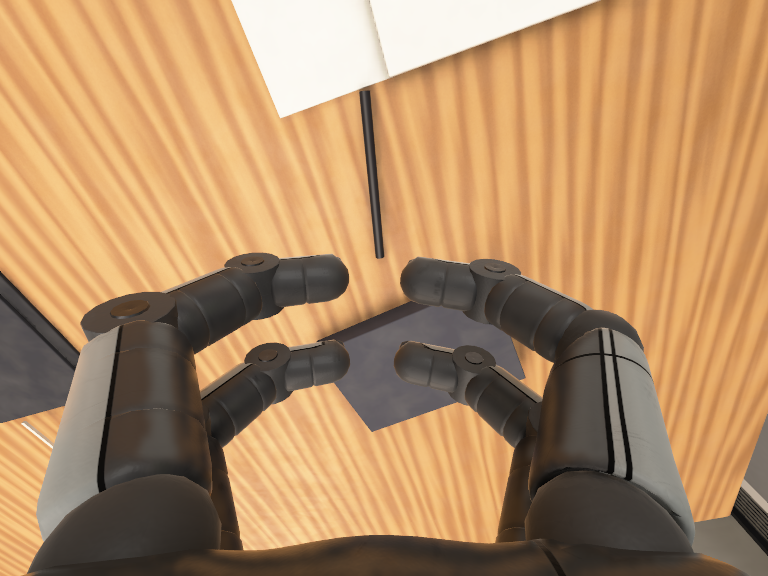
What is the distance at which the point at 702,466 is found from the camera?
685mm

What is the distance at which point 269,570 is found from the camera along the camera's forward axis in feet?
0.102

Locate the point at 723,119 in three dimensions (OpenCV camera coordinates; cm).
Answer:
(38.7, -19.2, 37.1)

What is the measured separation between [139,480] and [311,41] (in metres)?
0.395

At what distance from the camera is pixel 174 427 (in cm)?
4.9

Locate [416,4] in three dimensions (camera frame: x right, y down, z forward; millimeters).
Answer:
(30, -266, 305)

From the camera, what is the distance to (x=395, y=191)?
40.0 cm

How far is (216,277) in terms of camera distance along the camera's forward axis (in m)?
0.088

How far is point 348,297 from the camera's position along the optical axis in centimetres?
46.9

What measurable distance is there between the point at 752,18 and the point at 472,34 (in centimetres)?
28.6

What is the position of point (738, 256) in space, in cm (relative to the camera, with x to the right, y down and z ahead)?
(49.4, -4.4, 45.4)

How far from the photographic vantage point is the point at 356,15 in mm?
317

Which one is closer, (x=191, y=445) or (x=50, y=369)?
(x=191, y=445)

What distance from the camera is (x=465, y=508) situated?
73.9cm

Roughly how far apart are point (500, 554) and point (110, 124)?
1.626 feet

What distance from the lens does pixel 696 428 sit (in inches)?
24.67

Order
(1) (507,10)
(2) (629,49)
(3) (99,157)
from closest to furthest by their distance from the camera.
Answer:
(1) (507,10) → (2) (629,49) → (3) (99,157)

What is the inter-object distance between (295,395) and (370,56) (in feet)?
1.632

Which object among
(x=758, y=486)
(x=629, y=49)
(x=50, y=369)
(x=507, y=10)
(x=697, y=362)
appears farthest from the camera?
(x=758, y=486)

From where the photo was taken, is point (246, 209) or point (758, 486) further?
point (758, 486)

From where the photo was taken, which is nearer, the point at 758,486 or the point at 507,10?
the point at 507,10

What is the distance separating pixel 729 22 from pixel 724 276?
1.052 feet

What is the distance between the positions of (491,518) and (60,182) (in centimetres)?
99.3
